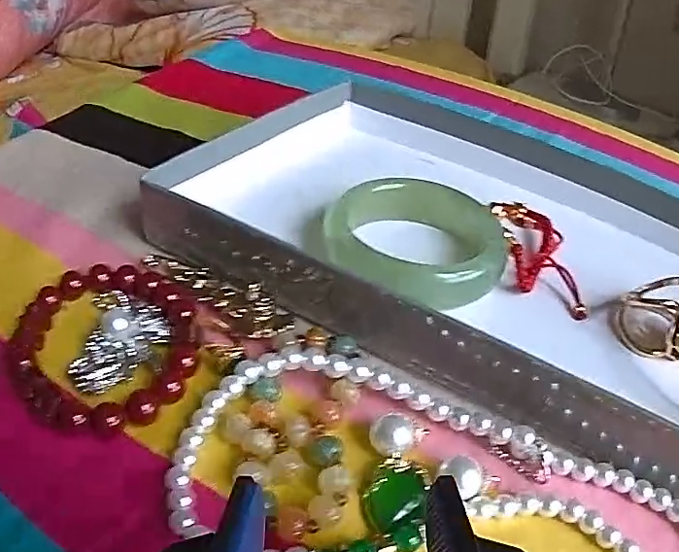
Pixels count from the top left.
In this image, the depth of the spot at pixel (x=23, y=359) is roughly 19.4 centimeters.
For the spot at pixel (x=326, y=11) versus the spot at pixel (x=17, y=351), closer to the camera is the spot at pixel (x=17, y=351).
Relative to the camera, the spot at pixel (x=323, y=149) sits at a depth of 34.1 centimeters.
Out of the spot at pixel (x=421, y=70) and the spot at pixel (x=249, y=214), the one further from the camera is the spot at pixel (x=421, y=70).
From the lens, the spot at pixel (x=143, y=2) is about 100.1 centimeters away.
